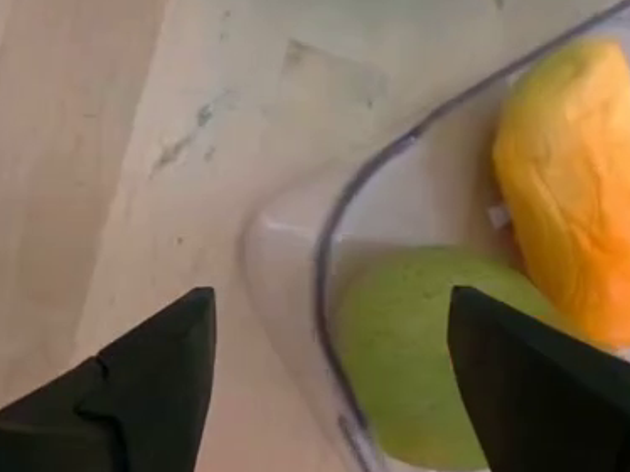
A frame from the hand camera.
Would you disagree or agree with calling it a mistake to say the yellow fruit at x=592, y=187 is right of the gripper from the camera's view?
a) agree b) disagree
b)

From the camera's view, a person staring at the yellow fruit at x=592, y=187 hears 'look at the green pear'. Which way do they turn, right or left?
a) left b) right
a)

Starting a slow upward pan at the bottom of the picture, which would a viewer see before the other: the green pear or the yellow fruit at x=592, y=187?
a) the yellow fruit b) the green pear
b)

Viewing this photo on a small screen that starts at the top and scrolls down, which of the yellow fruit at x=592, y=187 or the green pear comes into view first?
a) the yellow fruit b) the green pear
a)

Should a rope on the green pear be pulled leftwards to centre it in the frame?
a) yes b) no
a)

